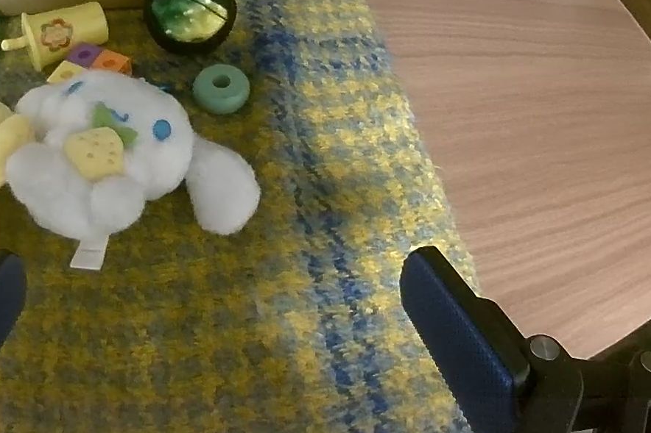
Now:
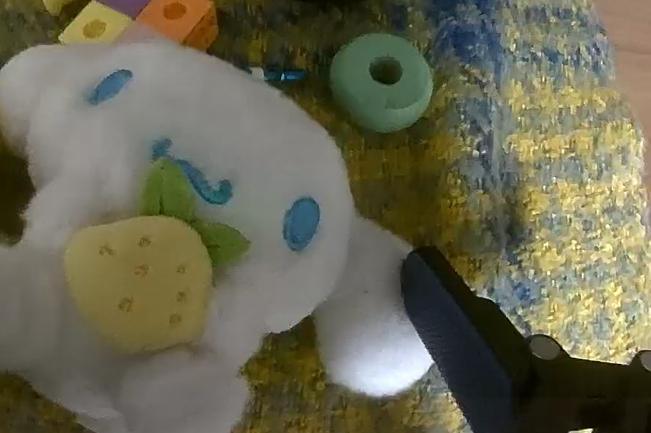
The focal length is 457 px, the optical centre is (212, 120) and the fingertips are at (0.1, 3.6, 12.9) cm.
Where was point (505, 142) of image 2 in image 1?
[300, 113]
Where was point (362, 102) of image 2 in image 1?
[209, 98]
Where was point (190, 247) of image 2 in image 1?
[114, 136]
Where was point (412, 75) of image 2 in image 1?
[236, 82]
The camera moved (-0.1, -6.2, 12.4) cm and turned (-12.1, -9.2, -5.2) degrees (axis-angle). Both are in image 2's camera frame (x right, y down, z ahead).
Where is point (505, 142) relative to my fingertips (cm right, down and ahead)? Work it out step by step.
Same point in image 1: (300, 113)
Lens distortion: large, but it mostly cancels out here
With the camera's turn undone = (300, 113) rotated by (12.1, 9.2, 5.2) degrees = (388, 24)
Disparity in y = 24 - 142 = -118 px
Pixels from centre = 24 - 120 = -96 px
Depth = (focal length · move down - pixels from centre · move ahead) / disparity = (457 · (-6.2) - (-96) · 12.4) / (-118) = (-2833.4 - (-1190.4)) / (-118) = -1643 / (-118) = 13.9 cm
Right of the camera ≈ 10.5 cm
Down from the camera ≈ 0.8 cm
Offset = (right, down, depth) - fingertips = (10.5, 0.8, 13.9) - (0.1, 3.6, 12.9) = (10.4, -2.8, 1.0) cm
Is that point where the fingertips would close? no
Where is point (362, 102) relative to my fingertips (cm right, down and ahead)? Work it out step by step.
Same point in image 1: (209, 98)
Lens distortion: small
With the camera's turn undone = (209, 98) rotated by (12.1, 9.2, 5.2) degrees = (291, 1)
Disparity in y = 1 - 102 = -101 px
Pixels from centre = 1 - 120 = -119 px
Depth = (focal length · move down - pixels from centre · move ahead) / disparity = (457 · (-6.2) - (-119) · 12.4) / (-101) = (-2833.4 - (-1475.6)) / (-101) = -1357.8 / (-101) = 13.4 cm
Right of the camera ≈ 4.6 cm
Down from the camera ≈ -0.5 cm
Offset = (right, down, depth) - fingertips = (4.6, -0.5, 13.4) - (0.1, 3.6, 12.9) = (4.5, -4.1, 0.5) cm
Is that point where the fingertips would close? no
